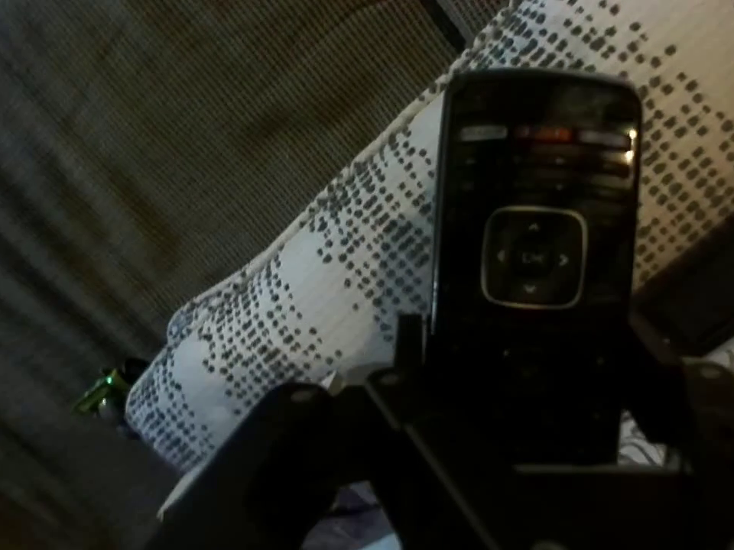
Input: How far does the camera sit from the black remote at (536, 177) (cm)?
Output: around 13.7 cm
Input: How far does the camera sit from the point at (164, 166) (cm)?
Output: around 50.8 cm
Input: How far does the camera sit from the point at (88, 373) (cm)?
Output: around 60.8 cm
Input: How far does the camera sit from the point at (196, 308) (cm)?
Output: around 48.7 cm
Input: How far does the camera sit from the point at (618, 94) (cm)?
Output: around 13.6 cm
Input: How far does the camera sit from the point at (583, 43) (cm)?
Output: around 27.1 cm
